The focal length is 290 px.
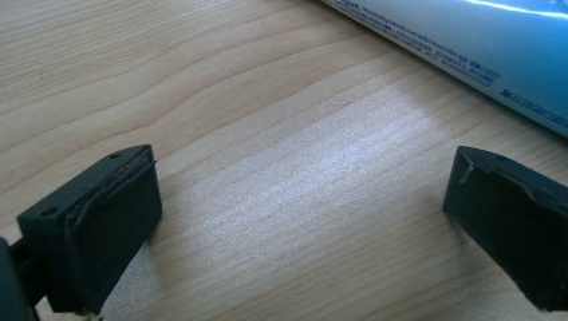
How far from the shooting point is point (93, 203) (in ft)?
0.198

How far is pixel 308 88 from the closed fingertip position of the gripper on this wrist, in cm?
3.1

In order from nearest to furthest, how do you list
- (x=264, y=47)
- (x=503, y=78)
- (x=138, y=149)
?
(x=138, y=149)
(x=503, y=78)
(x=264, y=47)

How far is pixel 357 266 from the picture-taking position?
0.093 m

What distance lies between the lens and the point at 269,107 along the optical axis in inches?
4.48

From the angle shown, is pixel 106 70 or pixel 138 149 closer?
pixel 138 149

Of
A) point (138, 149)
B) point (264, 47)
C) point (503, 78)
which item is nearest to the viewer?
point (138, 149)

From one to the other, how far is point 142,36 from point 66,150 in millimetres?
57

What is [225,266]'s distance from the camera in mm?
92

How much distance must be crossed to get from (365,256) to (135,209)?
0.070 m

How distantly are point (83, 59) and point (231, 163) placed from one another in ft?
0.262

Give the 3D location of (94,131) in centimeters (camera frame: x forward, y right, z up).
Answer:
(10.9, -7.1, 1.1)

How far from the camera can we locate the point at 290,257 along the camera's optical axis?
0.306 feet

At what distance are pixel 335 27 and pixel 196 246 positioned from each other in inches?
4.24

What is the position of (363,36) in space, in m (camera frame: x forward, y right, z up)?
(0.128, 0.035, 0.055)

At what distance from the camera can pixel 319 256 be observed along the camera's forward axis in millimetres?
94

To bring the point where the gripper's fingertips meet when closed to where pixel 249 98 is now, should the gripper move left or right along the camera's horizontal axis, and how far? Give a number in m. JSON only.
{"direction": "left", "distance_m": 0.023}

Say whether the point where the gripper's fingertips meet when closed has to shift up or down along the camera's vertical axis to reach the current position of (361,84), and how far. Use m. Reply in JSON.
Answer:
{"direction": "up", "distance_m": 0.033}

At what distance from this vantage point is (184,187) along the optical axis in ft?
0.333

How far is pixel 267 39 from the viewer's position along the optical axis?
12.6 centimetres

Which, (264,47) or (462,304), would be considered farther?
(264,47)

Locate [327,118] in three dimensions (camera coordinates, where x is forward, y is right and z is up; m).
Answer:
(0.113, 0.017, 0.016)

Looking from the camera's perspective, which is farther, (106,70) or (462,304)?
(106,70)

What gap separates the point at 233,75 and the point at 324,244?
0.075 meters

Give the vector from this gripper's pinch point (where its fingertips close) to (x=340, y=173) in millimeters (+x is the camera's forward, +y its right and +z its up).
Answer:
(-7, 11, -3)

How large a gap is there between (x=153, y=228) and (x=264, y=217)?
1.40 inches

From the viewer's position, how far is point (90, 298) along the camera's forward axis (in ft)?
0.199
